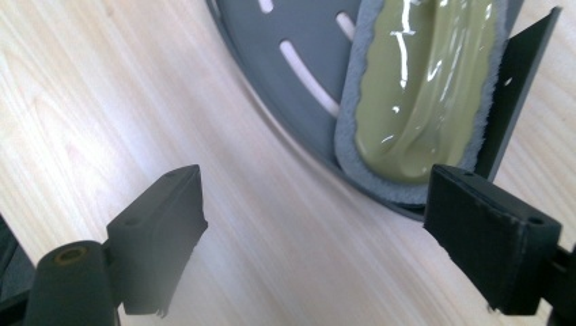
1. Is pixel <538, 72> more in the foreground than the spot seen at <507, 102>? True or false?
False
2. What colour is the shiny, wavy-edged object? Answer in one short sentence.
It is olive green.
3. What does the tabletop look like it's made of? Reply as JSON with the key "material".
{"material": "wood"}
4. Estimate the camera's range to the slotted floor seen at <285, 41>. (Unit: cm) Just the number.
19.2
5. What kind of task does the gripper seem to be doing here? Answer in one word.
Grasping
